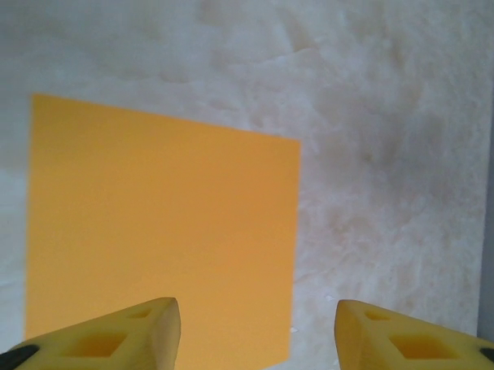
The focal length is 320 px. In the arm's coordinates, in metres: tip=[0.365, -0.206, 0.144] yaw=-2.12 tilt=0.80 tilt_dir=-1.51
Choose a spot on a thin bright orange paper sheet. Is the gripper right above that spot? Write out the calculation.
Thin bright orange paper sheet: pixel (152, 206)
Spot straight below the gripper: (120, 249)
Gap right in the picture ≈ 0.020 m
Gap up in the picture ≈ 0.025 m
Picture right, in the arm's axes = (cos(yaw), sin(yaw)) = (cos(-2.12), sin(-2.12)) = (-0.522, -0.853)
Picture up, in the arm's axes = (-sin(yaw), cos(yaw)) = (0.853, -0.522)
Move = gap right × picture right + gap up × picture up = 0.020 × (-0.522, -0.853) + 0.025 × (0.853, -0.522) = (0.011, -0.030) m
Target = tip + move = (0.365, -0.206) + (0.011, -0.030) = (0.376, -0.236) m
Length of the move = √(0.011² + (-0.030)²) = 0.032 m
Lined up (within 0.02 m)? 0.032 ≥ 0.02, so no
